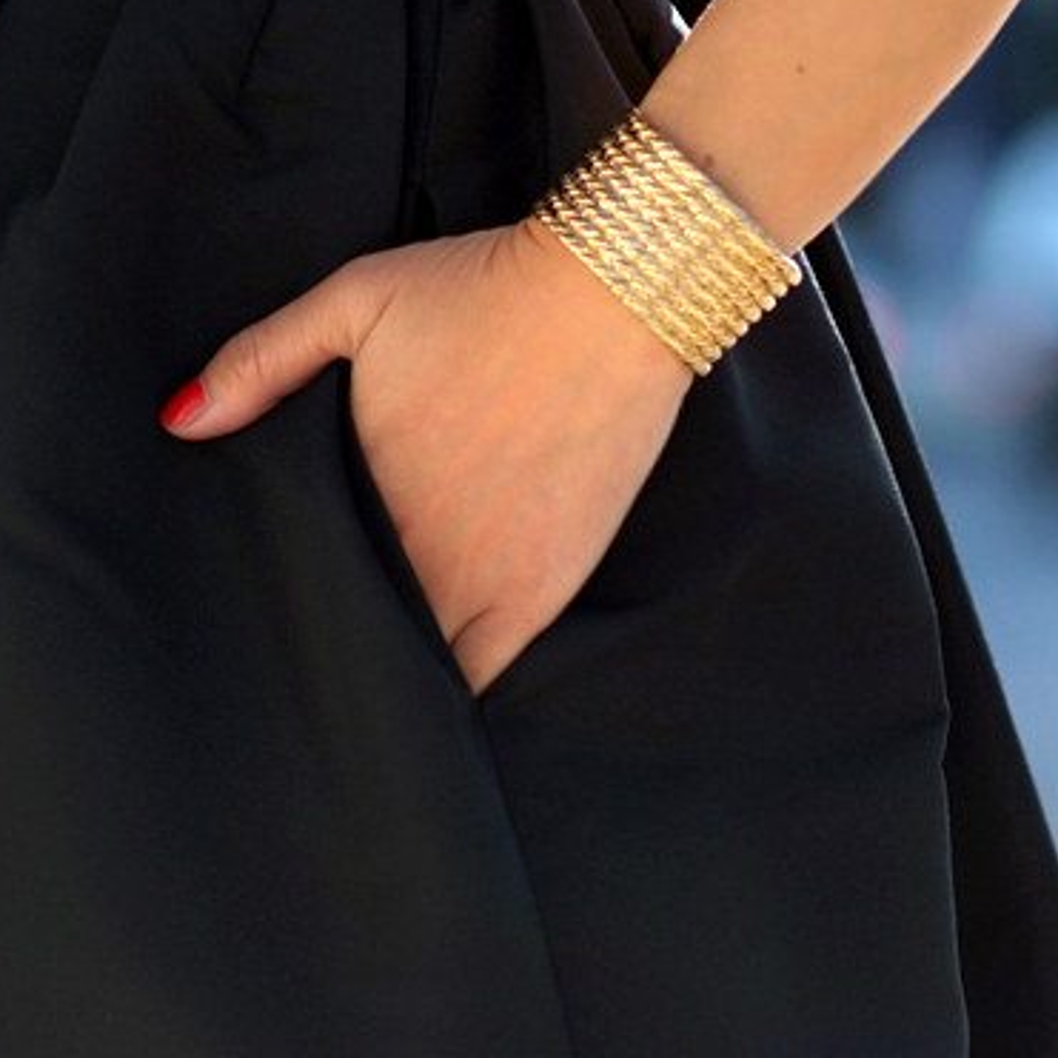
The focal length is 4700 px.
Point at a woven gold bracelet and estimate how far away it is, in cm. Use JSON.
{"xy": [668, 240], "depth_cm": 113.4}
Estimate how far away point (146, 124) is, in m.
1.148
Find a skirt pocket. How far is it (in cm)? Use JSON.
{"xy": [389, 534], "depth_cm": 112.6}
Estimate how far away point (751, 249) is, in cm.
114.8
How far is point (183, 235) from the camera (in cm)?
115.2
